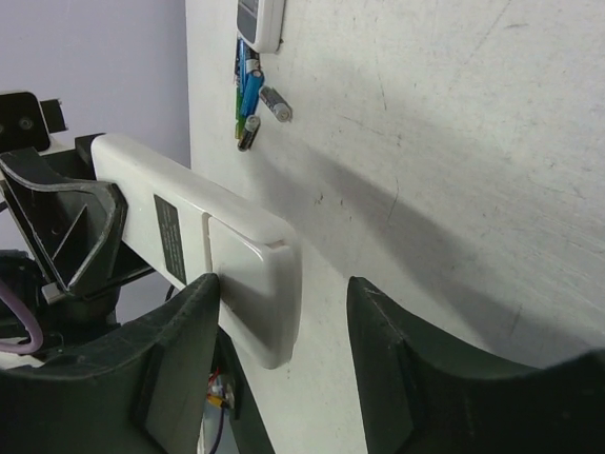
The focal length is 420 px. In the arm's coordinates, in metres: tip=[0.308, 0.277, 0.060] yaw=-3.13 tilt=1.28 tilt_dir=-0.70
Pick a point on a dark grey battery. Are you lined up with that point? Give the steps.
Dark grey battery: at (251, 127)
Spot straight below the gripper: (282, 286)
Gap right in the picture ≈ -0.192 m
Gap up in the picture ≈ 0.066 m
Picture right, in the arm's axes = (cos(yaw), sin(yaw)) = (cos(-3.13), sin(-3.13)) = (-1.000, -0.012)
Picture up, in the arm's axes = (-sin(yaw), cos(yaw)) = (0.012, -1.000)
Move = gap right × picture right + gap up × picture up = -0.192 × (-1.000, -0.012) + 0.066 × (0.012, -1.000) = (0.193, -0.064) m
New position = tip + move = (0.308, 0.277) + (0.193, -0.064) = (0.501, 0.213) m
Distance to move = √(0.193² + (-0.064)²) = 0.203 m
Lined up (within 0.02 m)? 0.203 ≥ 0.02, so no
